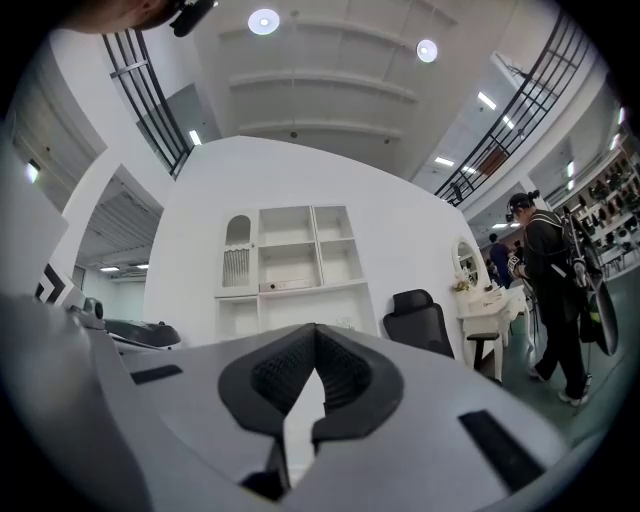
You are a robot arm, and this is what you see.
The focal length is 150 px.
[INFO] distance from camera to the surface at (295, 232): 1.338 m.
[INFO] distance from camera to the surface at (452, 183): 3.473 m.
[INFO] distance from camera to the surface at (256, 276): 0.906 m.
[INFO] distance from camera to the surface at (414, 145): 4.161 m.
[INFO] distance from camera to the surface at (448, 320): 1.136 m.
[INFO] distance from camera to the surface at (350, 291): 1.191 m.
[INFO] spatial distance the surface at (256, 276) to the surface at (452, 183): 5.601 m.
